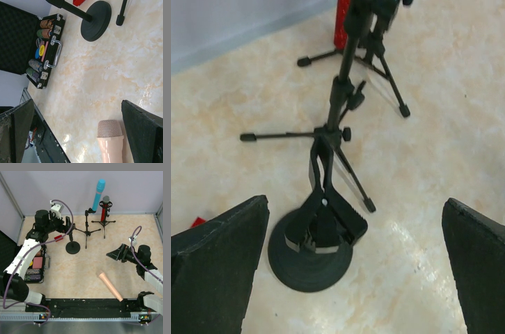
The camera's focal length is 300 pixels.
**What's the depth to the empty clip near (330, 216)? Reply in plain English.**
19.2 centimetres or so.

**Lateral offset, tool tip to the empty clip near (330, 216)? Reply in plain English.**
My estimate is 1.3 centimetres to the left.

